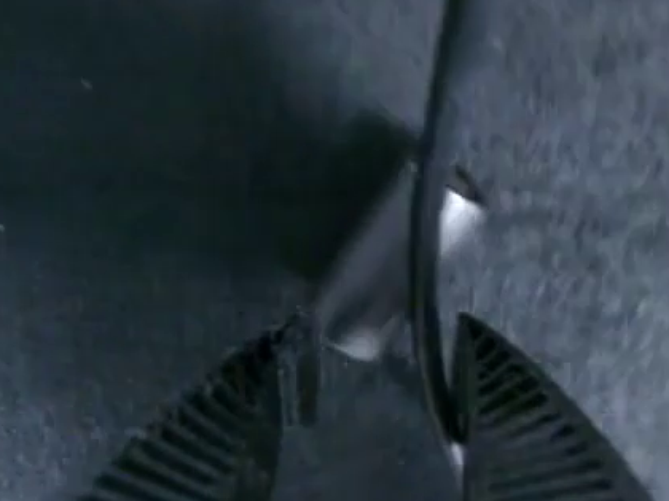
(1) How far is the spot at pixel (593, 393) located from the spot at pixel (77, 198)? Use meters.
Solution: 0.108
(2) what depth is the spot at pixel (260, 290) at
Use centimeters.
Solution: 14.4
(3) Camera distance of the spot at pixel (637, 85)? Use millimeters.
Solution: 121
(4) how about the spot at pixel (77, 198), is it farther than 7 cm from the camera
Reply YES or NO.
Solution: YES
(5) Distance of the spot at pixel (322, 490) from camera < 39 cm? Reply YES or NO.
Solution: YES
